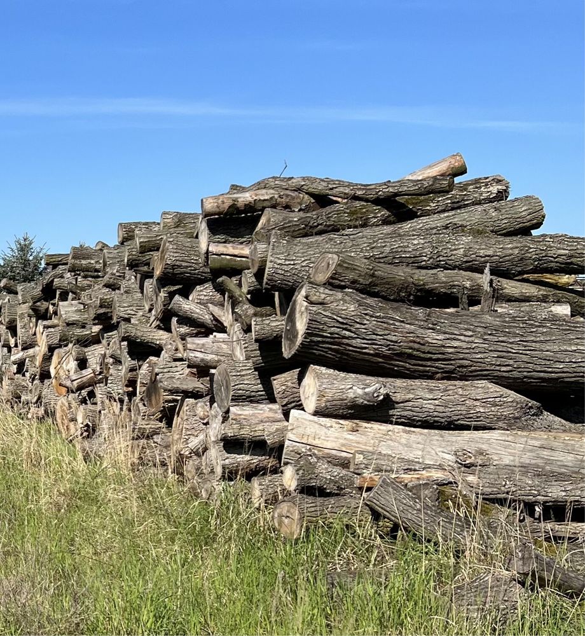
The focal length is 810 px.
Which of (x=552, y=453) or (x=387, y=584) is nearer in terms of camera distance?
(x=387, y=584)

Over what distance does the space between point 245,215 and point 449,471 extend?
3.30 m

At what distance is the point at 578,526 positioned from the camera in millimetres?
5711

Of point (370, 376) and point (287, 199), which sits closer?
point (370, 376)

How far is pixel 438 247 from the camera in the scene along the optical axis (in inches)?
271

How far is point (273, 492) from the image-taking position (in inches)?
244

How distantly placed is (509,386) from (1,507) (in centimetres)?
443

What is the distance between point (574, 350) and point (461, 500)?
1.54 metres

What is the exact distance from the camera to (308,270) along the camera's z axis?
626 centimetres

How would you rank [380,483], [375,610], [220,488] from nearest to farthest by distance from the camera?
1. [375,610]
2. [380,483]
3. [220,488]

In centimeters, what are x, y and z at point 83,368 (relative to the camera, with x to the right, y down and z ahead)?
(-298, 72, 1159)

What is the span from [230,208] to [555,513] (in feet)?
12.4

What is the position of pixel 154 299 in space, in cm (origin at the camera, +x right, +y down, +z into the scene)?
(-154, -21, 912)

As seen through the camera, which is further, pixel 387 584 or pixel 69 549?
pixel 69 549

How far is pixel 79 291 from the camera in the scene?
12133 mm

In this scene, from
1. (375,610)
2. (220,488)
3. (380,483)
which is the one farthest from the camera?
(220,488)

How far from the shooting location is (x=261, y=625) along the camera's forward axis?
4.39 metres

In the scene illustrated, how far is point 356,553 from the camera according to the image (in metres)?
5.24

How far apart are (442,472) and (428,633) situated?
1473mm

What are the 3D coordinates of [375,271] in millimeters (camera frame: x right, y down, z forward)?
(621, -345, 6086)

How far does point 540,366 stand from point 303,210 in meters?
2.67

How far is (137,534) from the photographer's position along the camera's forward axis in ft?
19.3

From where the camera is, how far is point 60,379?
1201 centimetres
